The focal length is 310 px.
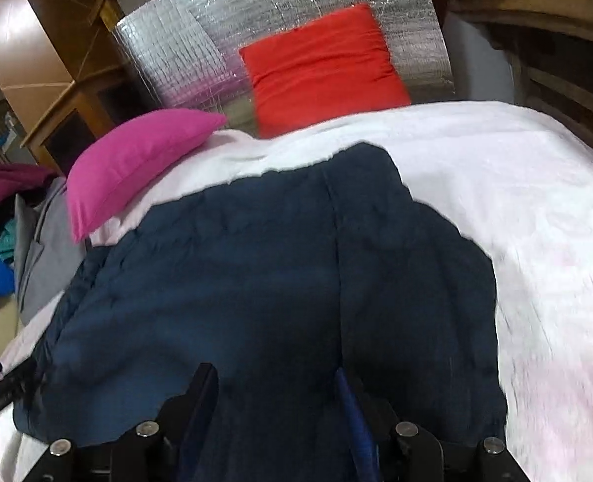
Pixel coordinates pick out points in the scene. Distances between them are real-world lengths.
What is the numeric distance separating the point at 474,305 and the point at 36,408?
39.1 centimetres

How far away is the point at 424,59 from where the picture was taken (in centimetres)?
74.6

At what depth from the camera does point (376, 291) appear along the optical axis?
6.65 inches

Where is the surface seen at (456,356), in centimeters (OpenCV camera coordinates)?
(8.3, 5.5, 13.2)

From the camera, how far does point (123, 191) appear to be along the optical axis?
1.817 ft

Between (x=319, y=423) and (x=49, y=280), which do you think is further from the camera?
(x=49, y=280)

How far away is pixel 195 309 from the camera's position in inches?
7.73

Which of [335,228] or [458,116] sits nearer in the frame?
[335,228]

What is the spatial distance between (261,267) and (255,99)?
2.344 ft

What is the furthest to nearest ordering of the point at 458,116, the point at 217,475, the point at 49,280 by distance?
the point at 49,280 → the point at 458,116 → the point at 217,475

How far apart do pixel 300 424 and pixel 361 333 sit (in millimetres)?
56

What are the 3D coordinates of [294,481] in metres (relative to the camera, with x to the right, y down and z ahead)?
(0.001, 0.113, 0.112)

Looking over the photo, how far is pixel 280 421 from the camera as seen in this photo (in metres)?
0.130

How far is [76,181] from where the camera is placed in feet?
1.741

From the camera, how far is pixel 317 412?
0.424ft

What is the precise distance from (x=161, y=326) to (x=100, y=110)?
0.970m

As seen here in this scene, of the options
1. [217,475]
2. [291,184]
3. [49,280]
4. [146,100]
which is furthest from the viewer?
[146,100]

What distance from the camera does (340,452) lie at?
114 mm

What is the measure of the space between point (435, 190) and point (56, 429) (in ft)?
1.478

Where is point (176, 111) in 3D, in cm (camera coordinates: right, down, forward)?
(-25.9, -30.1, 60.6)

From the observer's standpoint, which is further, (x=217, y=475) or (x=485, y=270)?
(x=485, y=270)

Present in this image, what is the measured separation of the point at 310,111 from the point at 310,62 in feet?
0.555

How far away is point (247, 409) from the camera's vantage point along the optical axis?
0.137 meters
